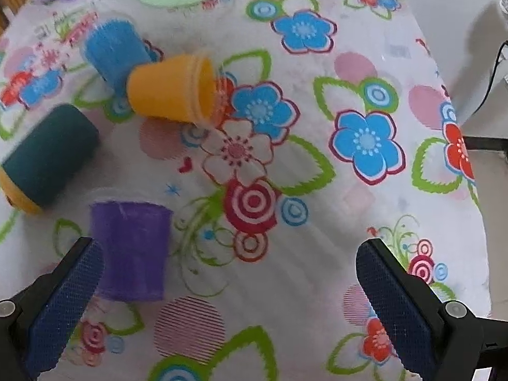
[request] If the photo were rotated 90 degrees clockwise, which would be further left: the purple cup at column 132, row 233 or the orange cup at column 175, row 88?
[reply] the purple cup
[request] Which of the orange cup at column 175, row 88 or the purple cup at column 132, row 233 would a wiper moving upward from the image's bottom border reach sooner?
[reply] the purple cup
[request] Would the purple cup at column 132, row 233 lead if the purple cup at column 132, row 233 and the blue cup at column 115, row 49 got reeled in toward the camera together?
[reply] yes
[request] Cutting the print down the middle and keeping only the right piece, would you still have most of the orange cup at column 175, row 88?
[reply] no
